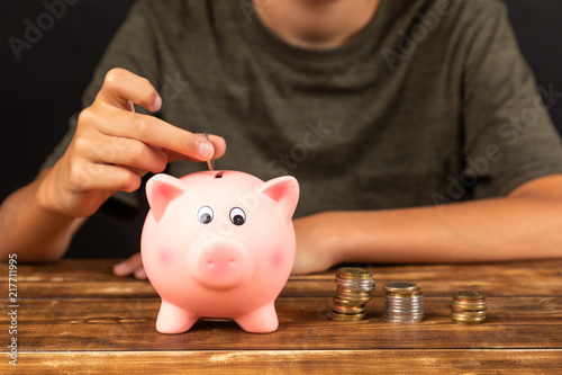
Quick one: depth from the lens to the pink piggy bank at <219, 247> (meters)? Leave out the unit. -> 0.556
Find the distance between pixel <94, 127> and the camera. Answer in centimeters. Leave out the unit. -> 66.8
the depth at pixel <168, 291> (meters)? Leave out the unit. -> 0.582
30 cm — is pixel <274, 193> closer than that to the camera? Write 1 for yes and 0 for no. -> 0
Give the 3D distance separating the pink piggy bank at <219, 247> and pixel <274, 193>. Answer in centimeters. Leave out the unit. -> 6.0
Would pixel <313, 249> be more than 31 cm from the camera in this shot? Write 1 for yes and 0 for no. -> 1
